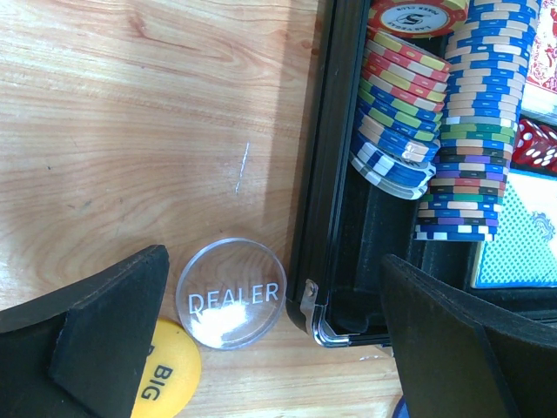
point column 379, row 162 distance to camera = 146 millimetres
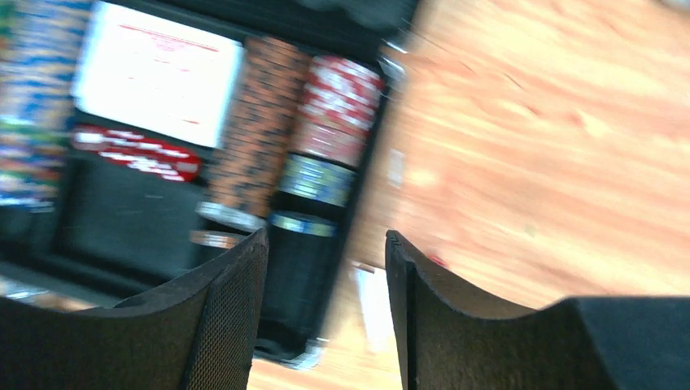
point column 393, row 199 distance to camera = 255 millimetres
